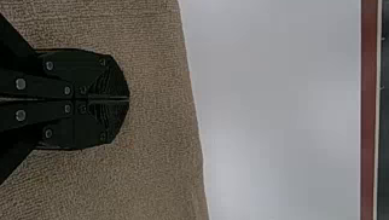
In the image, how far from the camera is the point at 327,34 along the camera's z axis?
1.223 ft

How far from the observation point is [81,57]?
0.159 meters

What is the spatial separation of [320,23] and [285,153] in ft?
0.632

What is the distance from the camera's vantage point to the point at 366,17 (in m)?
2.204

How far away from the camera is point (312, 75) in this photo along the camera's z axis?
0.363 metres

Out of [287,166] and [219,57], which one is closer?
[219,57]

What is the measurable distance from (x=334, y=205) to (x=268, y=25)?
35.3 cm

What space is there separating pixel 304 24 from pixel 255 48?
0.105 metres

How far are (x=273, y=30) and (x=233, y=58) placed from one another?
0.243 feet

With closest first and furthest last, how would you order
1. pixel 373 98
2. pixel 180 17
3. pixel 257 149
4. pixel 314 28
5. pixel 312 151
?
pixel 180 17, pixel 257 149, pixel 314 28, pixel 312 151, pixel 373 98

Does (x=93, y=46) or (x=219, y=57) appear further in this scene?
(x=219, y=57)

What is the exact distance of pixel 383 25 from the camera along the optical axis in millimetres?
2443

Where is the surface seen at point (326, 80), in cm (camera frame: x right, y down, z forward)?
(20.5, -4.6, 38.8)

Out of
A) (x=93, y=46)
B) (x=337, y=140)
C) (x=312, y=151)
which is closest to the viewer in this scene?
(x=93, y=46)

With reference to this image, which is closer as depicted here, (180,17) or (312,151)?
(180,17)

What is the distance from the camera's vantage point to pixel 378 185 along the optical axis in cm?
279.3

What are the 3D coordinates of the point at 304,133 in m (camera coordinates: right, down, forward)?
(0.161, 0.034, 0.370)

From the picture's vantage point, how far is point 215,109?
10.53 inches

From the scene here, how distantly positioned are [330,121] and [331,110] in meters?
0.018

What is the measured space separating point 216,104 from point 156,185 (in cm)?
9.8

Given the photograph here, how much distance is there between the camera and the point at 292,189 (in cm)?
36.8

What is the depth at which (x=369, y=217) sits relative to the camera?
272.0 centimetres

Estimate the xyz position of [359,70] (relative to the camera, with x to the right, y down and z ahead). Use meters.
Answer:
(0.301, -0.071, 0.449)
